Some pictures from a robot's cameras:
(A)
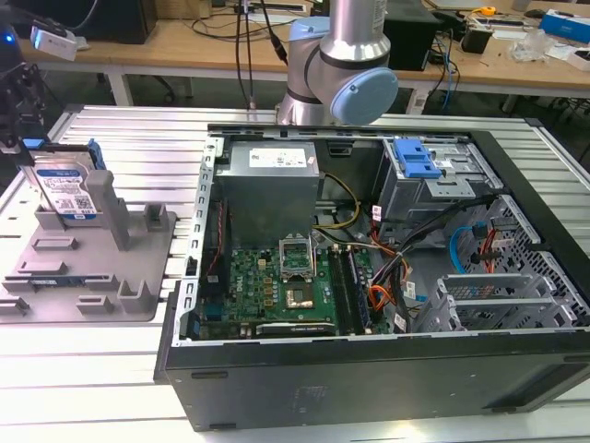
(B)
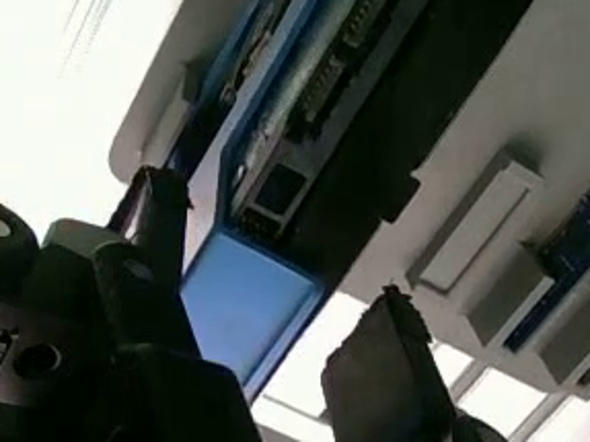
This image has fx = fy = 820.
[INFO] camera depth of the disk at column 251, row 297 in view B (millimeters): 137
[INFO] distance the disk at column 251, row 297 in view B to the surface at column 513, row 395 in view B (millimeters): 243
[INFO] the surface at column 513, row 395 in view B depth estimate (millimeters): 350
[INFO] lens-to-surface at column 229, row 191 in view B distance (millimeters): 143
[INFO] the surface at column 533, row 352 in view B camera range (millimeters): 329
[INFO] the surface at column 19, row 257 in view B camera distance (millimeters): 99
